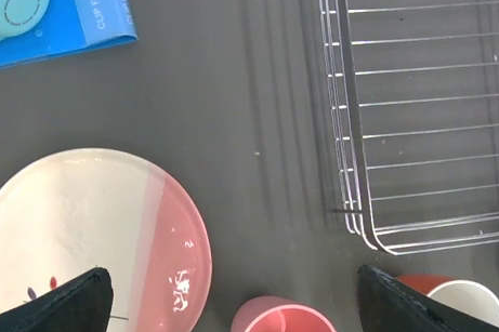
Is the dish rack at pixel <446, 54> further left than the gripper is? nope
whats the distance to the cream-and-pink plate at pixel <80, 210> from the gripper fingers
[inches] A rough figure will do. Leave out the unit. 11
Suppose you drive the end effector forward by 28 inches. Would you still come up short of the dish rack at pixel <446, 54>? nope
